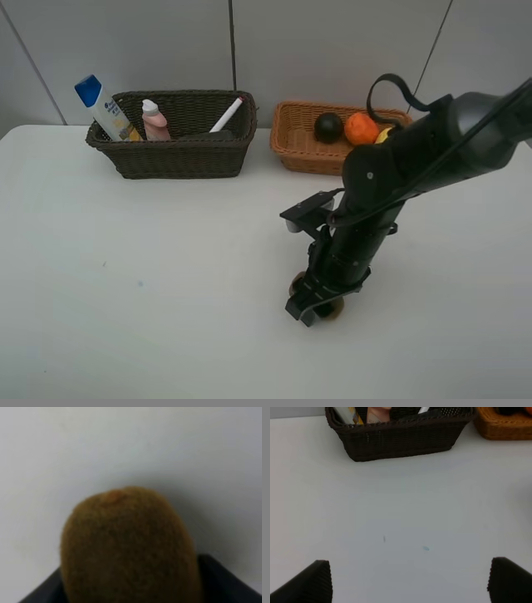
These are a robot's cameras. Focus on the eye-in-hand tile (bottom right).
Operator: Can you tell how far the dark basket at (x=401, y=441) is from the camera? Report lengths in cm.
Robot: 40.2 centimetres
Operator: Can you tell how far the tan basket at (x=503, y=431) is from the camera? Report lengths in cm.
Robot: 45.8 centimetres
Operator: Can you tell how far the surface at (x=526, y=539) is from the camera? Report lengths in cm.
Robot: 34.8 centimetres
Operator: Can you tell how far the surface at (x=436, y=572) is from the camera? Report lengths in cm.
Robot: 30.8 centimetres
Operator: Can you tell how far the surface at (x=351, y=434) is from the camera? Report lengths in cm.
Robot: 35.9 centimetres
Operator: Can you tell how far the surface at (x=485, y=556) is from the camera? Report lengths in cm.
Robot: 32.7 centimetres
